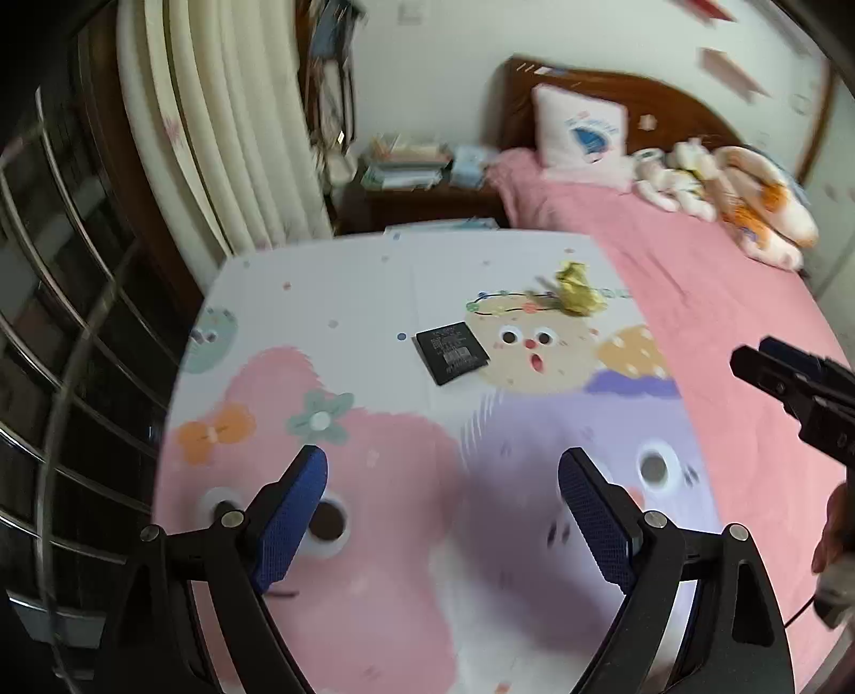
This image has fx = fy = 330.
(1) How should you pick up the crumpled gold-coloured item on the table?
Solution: Close the gripper around it gently, since it looks light and could be squashed easily.
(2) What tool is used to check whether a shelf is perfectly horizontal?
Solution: A spirit level
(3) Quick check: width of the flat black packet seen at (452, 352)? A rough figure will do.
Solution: 7 centimeters.
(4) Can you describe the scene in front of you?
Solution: I'm looking over a table with a colourful cartoon-character cover in what seems to be a bedroom, with my two gripper fingers in the foreground. Two small items lie on the table, a bed with pink bedding is on the right, and a pale curtain and curved metal bars are on the left. Another gripper-like device is partly visible at the right edge, with a hand near it.
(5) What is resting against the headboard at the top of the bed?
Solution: A white pillow with a printed design
